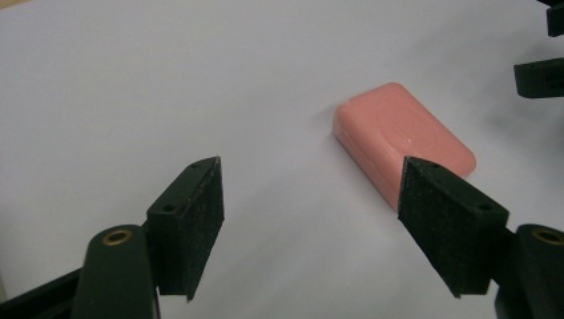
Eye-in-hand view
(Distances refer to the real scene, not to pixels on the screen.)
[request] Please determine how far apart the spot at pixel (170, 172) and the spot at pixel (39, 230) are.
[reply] approx. 0.076 m
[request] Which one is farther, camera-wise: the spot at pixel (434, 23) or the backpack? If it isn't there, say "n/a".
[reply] n/a
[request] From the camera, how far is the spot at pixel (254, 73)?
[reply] approx. 0.230 m
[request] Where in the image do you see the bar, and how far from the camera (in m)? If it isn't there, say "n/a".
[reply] (403, 140), 0.166 m
